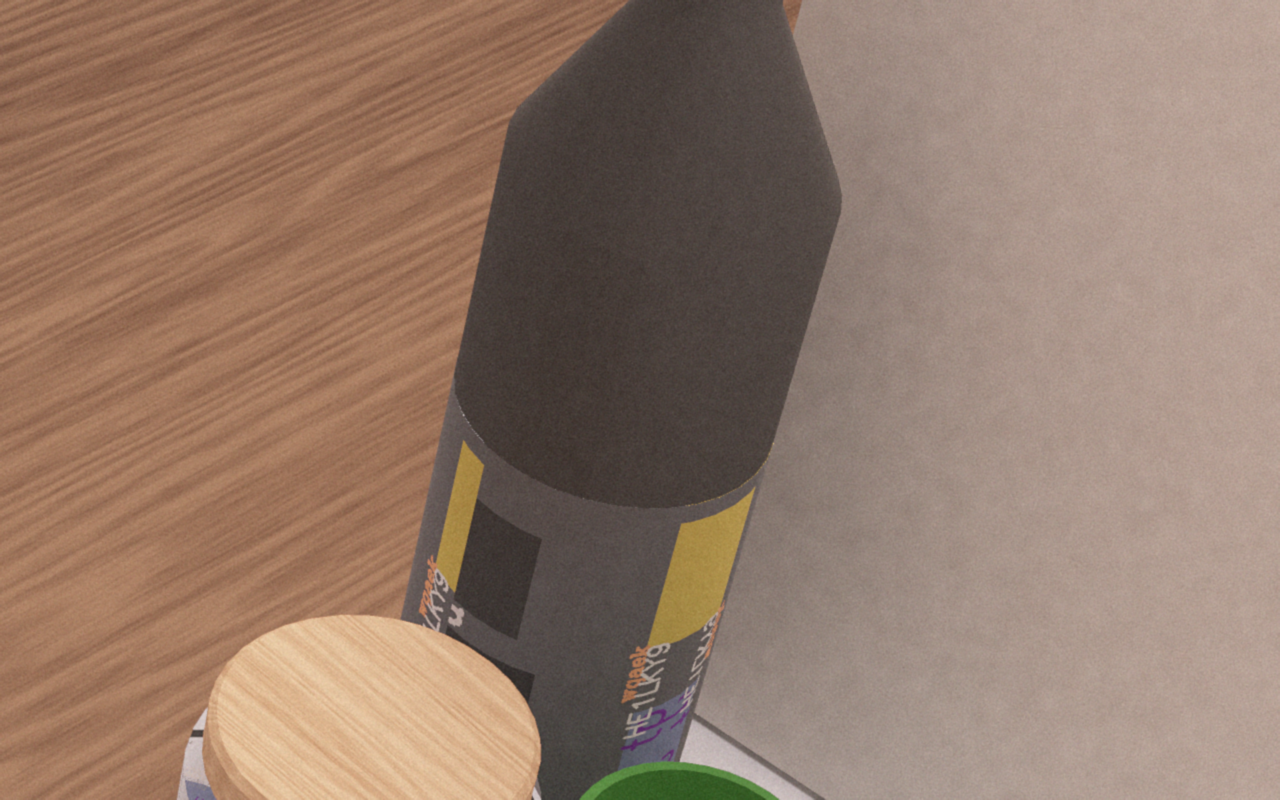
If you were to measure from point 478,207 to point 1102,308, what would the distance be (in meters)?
1.679

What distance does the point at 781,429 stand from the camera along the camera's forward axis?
1.004 metres

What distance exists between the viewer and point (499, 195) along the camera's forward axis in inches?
34.86

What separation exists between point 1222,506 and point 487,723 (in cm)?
21.0

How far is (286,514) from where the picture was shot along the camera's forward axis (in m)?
2.263

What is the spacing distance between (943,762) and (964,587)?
0.062 metres

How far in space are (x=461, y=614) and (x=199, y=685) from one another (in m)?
1.207

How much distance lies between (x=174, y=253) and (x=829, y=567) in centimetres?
150.0

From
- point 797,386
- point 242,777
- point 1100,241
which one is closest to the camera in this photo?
point 242,777

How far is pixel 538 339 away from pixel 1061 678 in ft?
0.650

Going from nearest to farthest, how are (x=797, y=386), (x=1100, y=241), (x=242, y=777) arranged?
(x=242, y=777), (x=1100, y=241), (x=797, y=386)

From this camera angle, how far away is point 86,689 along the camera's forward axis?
6.893 feet

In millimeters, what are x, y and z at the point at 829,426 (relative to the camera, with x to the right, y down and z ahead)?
(54, 8, 992)

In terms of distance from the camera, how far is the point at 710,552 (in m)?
0.928

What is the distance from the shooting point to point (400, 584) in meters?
2.233

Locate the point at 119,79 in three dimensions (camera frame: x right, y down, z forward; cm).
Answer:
(-39.0, -24.0, 261.1)

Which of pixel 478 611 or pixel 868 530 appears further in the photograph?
pixel 868 530

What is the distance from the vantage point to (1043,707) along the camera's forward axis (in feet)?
3.243

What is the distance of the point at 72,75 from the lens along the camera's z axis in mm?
2602

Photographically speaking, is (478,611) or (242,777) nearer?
(242,777)

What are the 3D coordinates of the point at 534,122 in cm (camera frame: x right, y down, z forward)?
(-2.6, -7.0, 87.5)

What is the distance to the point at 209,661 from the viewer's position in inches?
84.32

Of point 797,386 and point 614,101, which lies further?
point 797,386
